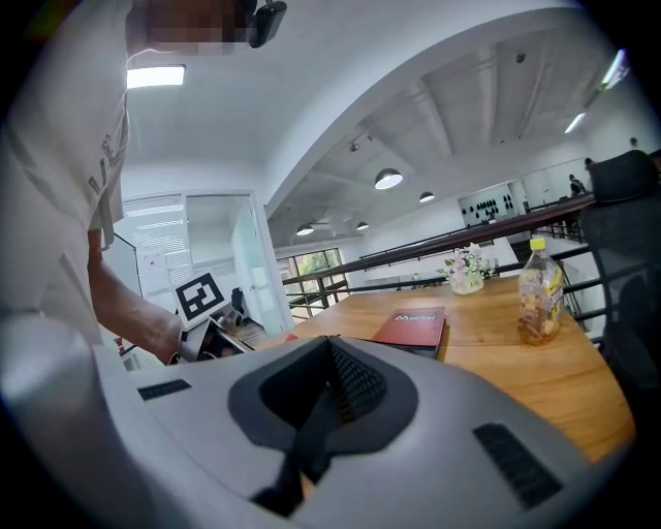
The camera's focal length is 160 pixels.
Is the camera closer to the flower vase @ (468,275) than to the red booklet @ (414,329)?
no

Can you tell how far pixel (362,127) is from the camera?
8.5 ft

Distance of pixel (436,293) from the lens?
2.0 ft

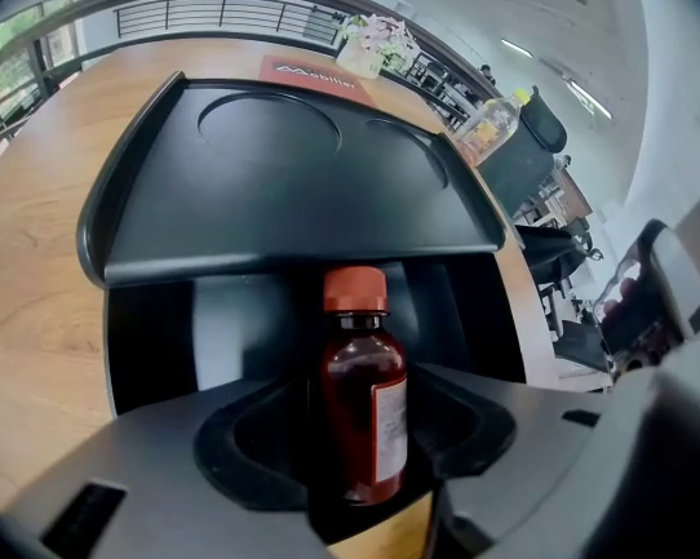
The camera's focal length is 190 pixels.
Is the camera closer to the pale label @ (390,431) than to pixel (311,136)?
yes

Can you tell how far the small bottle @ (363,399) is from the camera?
0.2 ft

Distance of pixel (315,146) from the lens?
0.3 ft

